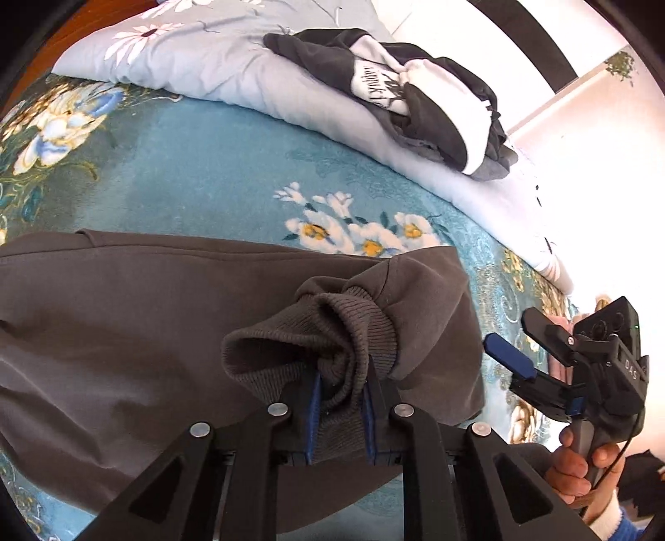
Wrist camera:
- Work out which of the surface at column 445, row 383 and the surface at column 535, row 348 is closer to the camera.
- the surface at column 445, row 383
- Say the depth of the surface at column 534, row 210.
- about 53.0 centimetres
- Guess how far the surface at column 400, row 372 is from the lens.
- about 12.5 centimetres
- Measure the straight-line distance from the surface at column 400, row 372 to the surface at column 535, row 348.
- about 44.6 centimetres
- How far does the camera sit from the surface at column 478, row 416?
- about 25.2 centimetres
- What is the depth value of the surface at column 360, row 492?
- about 14.2 centimetres
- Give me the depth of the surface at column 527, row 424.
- about 29.7 centimetres
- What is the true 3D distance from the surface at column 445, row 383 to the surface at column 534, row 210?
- about 67.2 centimetres
